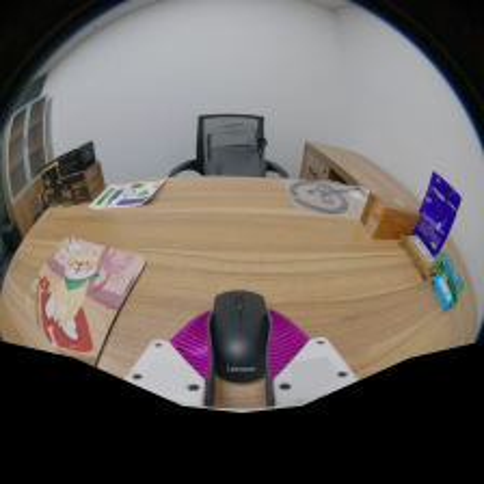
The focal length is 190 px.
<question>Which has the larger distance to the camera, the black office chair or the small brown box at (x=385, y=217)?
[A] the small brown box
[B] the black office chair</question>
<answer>[B]</answer>
